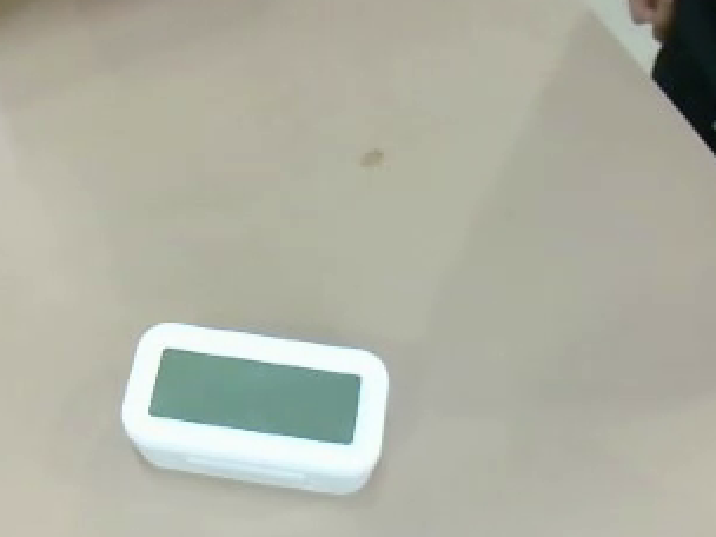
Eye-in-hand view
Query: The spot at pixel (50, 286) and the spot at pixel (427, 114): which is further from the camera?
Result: The spot at pixel (427, 114).
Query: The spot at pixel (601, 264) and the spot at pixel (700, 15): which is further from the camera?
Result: The spot at pixel (700, 15).
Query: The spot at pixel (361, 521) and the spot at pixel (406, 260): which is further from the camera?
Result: The spot at pixel (406, 260).
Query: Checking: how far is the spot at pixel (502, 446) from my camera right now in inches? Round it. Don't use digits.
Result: Nineteen inches.
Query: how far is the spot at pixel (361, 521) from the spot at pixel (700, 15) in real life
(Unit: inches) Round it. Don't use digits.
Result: Twenty-one inches.
